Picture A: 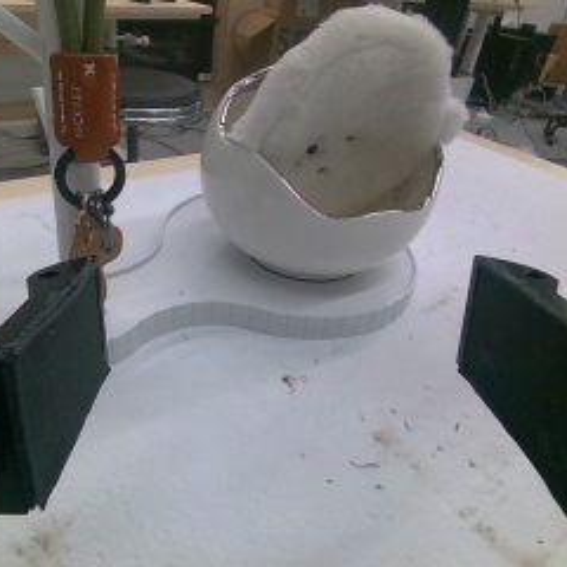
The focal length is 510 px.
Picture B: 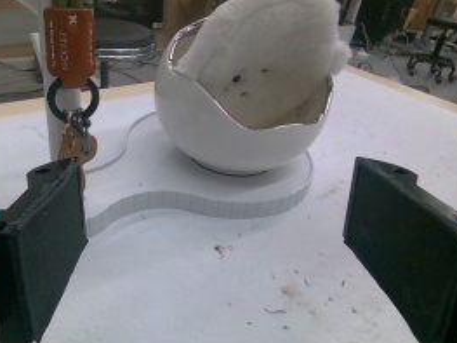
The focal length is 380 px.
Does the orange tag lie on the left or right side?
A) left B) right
A

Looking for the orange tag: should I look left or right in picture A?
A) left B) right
A

